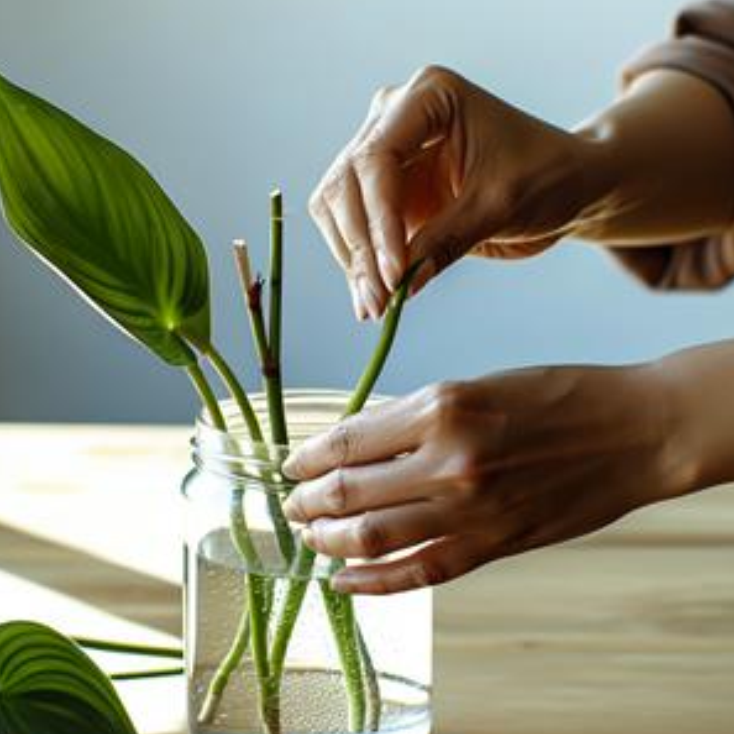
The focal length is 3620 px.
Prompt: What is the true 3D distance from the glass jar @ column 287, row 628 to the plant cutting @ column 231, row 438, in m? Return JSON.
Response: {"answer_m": 0.08}

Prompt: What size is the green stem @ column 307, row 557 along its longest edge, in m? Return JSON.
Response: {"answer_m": 0.20}

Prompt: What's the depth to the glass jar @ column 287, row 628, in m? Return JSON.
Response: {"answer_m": 1.52}

